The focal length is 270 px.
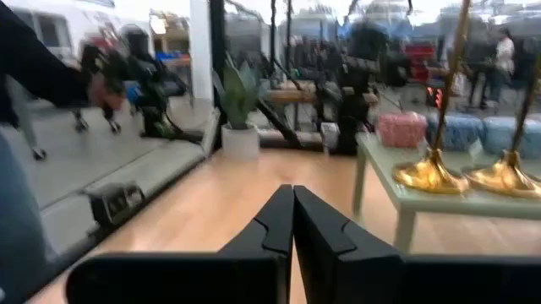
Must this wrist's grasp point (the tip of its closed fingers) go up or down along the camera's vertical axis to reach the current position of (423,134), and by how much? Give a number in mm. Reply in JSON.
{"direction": "up", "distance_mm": 39}

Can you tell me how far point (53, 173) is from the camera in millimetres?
2552

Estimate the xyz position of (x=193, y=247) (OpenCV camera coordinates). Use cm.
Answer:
(-10.6, 13.3, 37.8)

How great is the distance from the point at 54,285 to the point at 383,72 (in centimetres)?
61.5

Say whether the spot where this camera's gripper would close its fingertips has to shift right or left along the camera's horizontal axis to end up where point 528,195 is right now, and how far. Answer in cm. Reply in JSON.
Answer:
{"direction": "right", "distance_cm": 20.8}

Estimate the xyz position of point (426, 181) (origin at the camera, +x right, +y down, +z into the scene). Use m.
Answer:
(0.142, 0.027, 0.247)

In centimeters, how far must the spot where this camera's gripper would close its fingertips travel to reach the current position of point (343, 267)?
5.3

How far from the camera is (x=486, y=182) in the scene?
0.250 metres

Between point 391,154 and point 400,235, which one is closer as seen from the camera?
point 400,235

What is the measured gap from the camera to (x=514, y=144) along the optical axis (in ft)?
0.834

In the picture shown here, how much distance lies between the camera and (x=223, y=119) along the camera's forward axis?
788 millimetres

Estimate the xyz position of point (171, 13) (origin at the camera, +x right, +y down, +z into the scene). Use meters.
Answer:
(-1.631, -2.288, 4.516)

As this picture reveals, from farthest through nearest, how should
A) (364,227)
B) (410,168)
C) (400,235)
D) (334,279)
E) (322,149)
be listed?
(322,149), (364,227), (410,168), (400,235), (334,279)

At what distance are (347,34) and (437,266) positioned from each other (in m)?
0.616

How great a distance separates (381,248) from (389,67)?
53.6 centimetres

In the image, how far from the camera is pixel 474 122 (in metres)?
0.345

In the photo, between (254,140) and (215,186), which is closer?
(215,186)

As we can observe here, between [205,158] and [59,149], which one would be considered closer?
[205,158]

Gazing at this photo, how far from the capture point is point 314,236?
0.077 m

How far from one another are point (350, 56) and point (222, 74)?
0.334 m

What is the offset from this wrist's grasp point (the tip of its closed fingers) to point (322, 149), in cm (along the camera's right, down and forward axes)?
(13.6, -2.2, 65.3)

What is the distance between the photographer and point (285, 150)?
30.60 inches

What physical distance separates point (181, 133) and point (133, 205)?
43.7 centimetres

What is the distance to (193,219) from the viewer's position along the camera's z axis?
1.459ft

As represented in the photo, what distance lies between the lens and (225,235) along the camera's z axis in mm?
404

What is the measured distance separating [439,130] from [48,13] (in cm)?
497.5

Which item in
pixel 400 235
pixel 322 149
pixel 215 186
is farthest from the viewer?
pixel 322 149
